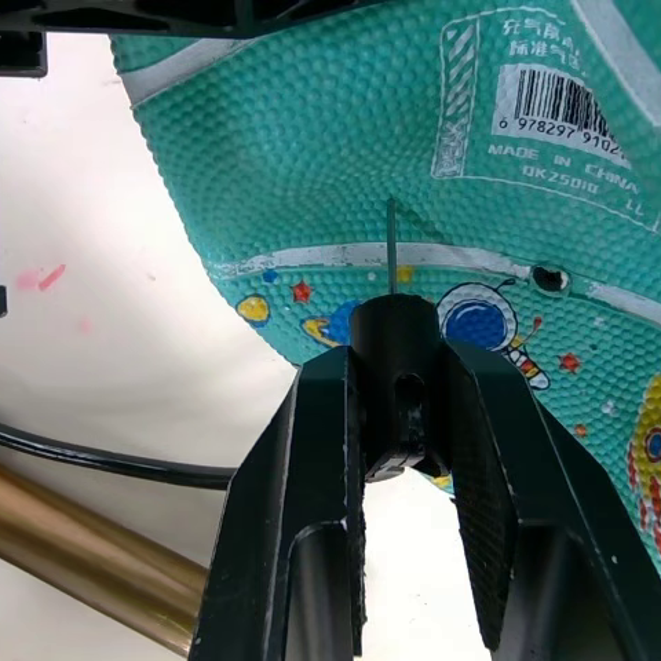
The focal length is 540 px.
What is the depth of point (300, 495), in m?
0.064
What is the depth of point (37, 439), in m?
0.195
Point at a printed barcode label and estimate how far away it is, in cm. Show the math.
Pixel: (543, 103)
Edges: (558, 144), (574, 77)
Apparent span = sqrt((574 - 558)^2 + (144 - 77)^2) = 69 px
Actual span ≈ 1.1 cm
Distance = focal length * actual span / apparent span = 540 * 1.1 / 69 = 8.6 cm
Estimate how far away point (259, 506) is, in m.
0.065
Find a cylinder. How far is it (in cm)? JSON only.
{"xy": [137, 581], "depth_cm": 17.6}
